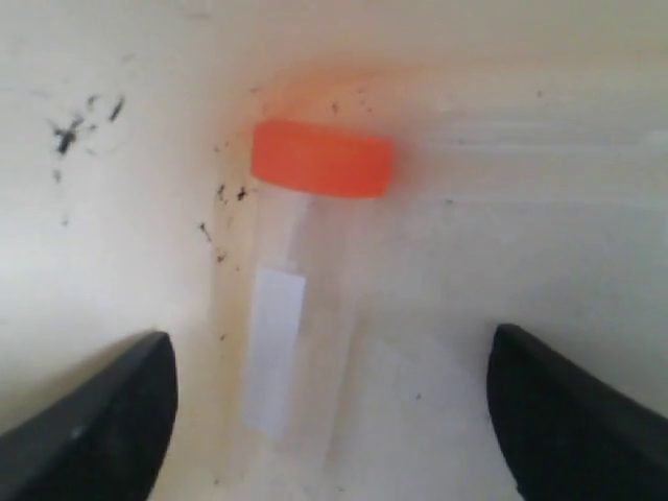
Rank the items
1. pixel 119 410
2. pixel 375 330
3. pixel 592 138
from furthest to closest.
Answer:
1. pixel 375 330
2. pixel 592 138
3. pixel 119 410

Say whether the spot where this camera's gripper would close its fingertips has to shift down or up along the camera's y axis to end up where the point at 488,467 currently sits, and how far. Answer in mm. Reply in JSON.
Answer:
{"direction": "down", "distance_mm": 29}

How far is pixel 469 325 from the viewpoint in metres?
0.130

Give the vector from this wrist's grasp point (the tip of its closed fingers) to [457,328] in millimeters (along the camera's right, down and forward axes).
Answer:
(32, -7, 11)

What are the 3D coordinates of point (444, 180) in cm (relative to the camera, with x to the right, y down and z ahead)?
(2.7, -1.2, 12.7)

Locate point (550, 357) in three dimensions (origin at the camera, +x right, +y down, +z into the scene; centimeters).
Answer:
(4.3, 2.5, 10.2)

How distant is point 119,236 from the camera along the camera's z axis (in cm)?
11.2

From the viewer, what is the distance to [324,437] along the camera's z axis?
0.504ft

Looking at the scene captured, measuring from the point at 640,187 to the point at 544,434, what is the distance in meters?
0.055

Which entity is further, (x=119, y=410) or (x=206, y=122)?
(x=206, y=122)

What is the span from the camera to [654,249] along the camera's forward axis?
110 mm

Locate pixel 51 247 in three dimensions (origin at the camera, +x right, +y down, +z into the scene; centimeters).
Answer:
(-5.3, 0.4, 9.8)

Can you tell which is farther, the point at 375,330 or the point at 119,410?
the point at 375,330

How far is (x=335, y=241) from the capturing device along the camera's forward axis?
14.1cm

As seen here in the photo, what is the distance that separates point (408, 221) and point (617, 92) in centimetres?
5.3

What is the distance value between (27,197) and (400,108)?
8.3 centimetres

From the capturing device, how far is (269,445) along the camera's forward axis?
0.528ft

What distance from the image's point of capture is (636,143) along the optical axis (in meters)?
0.109

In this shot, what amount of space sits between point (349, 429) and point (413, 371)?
0.094 ft

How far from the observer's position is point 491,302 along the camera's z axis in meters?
0.127

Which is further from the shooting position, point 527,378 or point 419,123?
point 419,123

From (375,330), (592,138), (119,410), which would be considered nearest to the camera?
(119,410)

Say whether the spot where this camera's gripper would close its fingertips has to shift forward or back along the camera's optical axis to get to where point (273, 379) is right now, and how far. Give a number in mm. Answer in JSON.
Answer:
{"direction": "forward", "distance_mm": 26}

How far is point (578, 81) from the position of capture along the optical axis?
0.363 ft

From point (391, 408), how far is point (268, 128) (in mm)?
82

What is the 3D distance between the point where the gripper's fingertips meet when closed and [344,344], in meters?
0.026

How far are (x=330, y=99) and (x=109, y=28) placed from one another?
64mm
